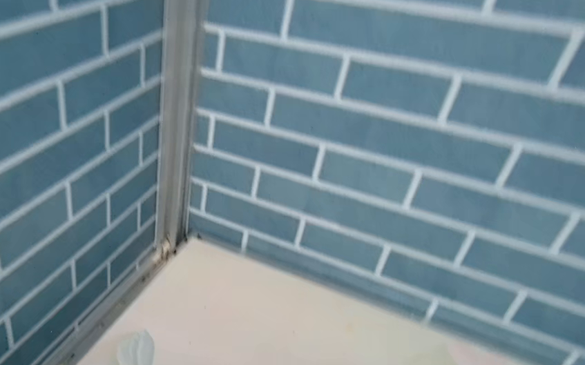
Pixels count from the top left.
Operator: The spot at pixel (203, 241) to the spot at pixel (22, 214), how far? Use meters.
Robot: roughly 0.262 meters
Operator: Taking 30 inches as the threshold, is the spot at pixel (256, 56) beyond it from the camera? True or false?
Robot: false
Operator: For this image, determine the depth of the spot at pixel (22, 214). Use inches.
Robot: It's roughly 13.1 inches from the lens.
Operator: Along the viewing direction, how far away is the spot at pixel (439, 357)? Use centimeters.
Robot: The spot at pixel (439, 357) sits about 47.9 centimeters away.
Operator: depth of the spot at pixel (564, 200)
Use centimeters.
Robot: Roughly 45.6 centimeters.
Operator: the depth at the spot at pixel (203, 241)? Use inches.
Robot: Looks like 22.4 inches.
